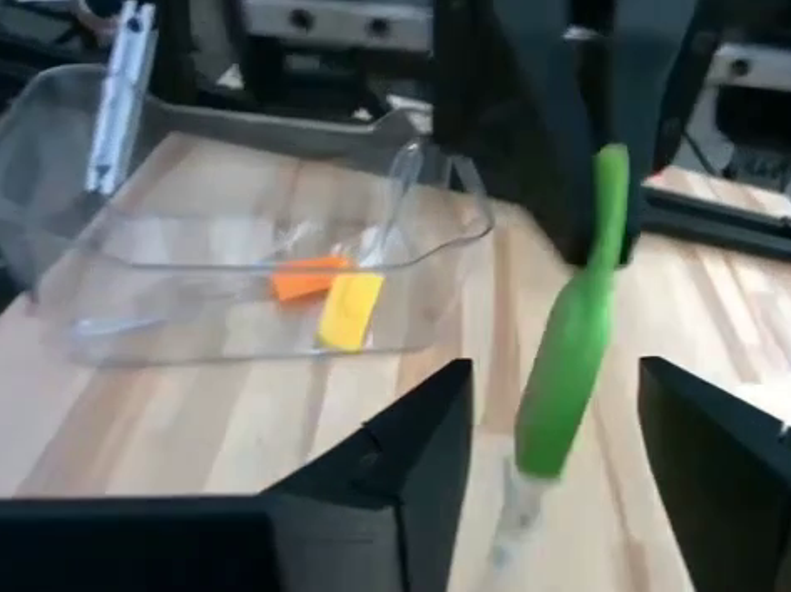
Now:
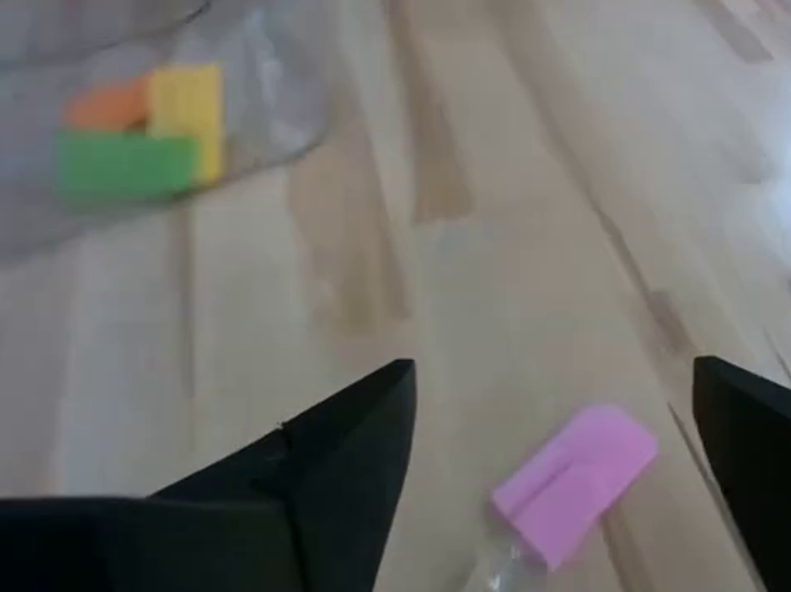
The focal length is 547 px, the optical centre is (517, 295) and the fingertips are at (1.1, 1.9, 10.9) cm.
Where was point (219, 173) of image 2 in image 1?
[358, 345]
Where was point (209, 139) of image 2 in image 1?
[359, 322]
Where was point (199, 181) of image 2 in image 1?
[343, 346]
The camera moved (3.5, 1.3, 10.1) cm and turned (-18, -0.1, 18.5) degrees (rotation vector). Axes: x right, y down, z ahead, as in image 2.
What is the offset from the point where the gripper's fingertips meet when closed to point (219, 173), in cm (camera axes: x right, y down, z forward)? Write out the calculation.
In image 1: (358, 345)
Lens distortion: small
With the camera's turn undone = (358, 345) rotated by (18, 0.1, -18.5) degrees = (354, 223)
Parallax in x = 354 - 219 = 135 px
Pixels from centre = 354 - 517 = -163 px
Depth = (focal length * move right - pixels from centre * move ahead) / parallax = (547 * 3.5 - (-163) * 10.1) / 135 = (1914.5 - (-1646.3)) / 135 = 3560.8 / 135 = 26.4 cm
Right of the camera ≈ -14.5 cm
Down from the camera ≈ -6.0 cm
Offset = (right, down, depth) - fingertips = (-14.5, -6.0, 26.4) - (1.1, 1.9, 10.9) = (-15.6, -7.9, 15.5) cm
Is that point where the fingertips would close? no
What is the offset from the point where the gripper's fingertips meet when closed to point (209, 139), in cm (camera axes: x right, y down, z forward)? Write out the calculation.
In image 1: (359, 322)
Lens distortion: small
With the camera's turn undone = (359, 322) rotated by (18, 0.1, -18.5) degrees = (346, 201)
Parallax in x = 346 - 209 = 137 px
Pixels from centre = 346 - 517 = -171 px
Depth = (focal length * move right - pixels from centre * move ahead) / parallax = (547 * 3.5 - (-171) * 10.1) / 137 = (1914.5 - (-1727.1)) / 137 = 3641.6 / 137 = 26.6 cm
Right of the camera ≈ -15.1 cm
Down from the camera ≈ -7.7 cm
Offset = (right, down, depth) - fingertips = (-15.1, -7.7, 26.6) - (1.1, 1.9, 10.9) = (-16.2, -9.6, 15.7) cm
Is that point where the fingertips would close? no
